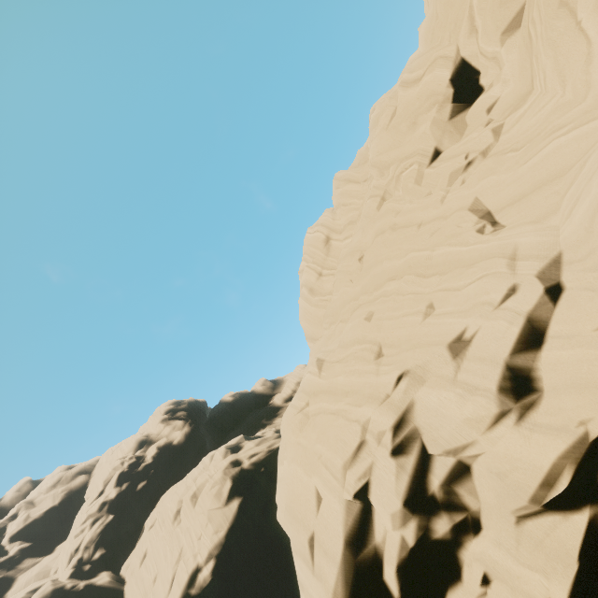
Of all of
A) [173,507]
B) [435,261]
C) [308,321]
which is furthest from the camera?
[173,507]

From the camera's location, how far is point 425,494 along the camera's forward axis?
28.8ft

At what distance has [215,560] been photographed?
130 ft

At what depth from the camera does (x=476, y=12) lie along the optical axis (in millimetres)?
13281

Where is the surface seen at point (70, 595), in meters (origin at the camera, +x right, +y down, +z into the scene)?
(-34.45, 44.74, 45.09)

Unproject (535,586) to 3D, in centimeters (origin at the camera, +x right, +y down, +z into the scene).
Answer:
(570, 691, 720)

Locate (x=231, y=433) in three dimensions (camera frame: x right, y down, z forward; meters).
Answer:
(-16.61, 32.88, 73.31)

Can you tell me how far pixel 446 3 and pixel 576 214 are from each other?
45.6ft

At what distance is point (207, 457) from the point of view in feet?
182

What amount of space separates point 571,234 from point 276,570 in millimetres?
51230

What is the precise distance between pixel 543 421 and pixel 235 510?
48.0m

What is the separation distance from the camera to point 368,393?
10.3m

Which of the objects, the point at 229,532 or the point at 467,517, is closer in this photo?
the point at 467,517

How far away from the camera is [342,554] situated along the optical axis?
9.58 m

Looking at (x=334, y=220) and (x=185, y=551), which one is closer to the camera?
(x=334, y=220)

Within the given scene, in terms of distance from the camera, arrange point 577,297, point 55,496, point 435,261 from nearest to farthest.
point 577,297 → point 435,261 → point 55,496

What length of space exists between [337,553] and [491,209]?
14.0 meters

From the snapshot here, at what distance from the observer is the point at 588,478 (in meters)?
6.99

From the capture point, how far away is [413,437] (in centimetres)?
903

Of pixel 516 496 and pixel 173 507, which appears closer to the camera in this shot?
pixel 516 496

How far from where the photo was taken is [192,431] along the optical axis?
71.2 m

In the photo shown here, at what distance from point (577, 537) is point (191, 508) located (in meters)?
53.7

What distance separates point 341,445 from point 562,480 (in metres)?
5.65
